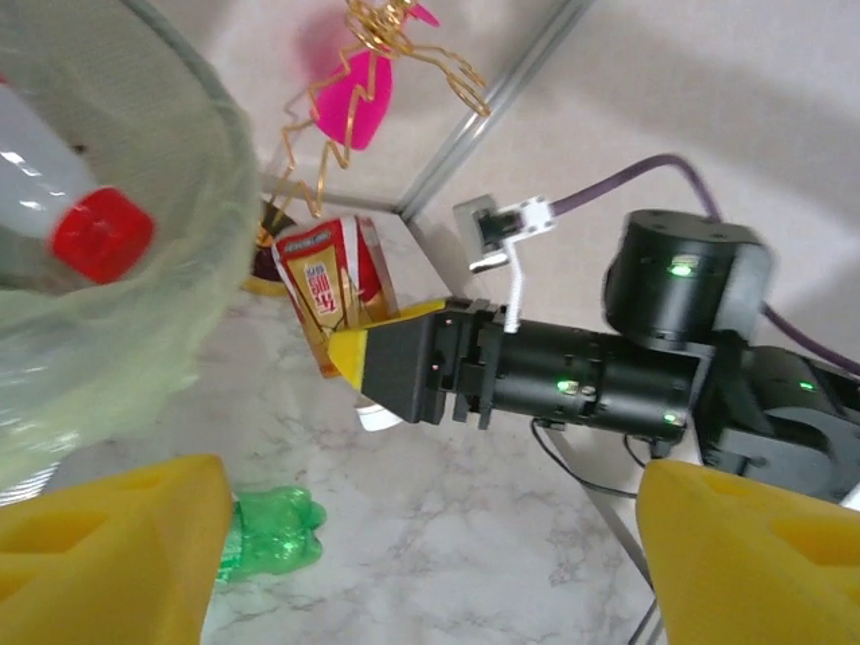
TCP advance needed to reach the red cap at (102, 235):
9.5 cm
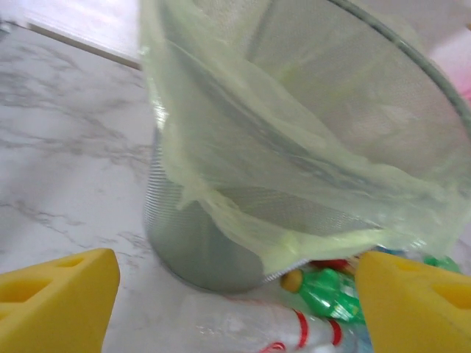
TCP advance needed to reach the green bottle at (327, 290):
17.5 cm
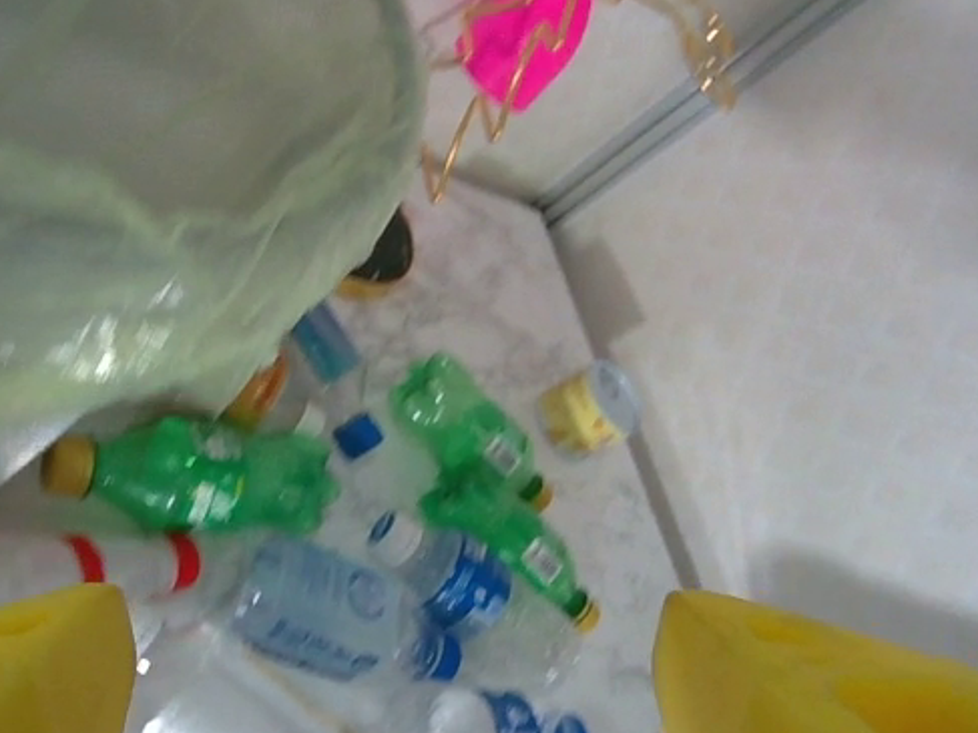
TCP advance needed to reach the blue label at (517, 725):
23.4 cm
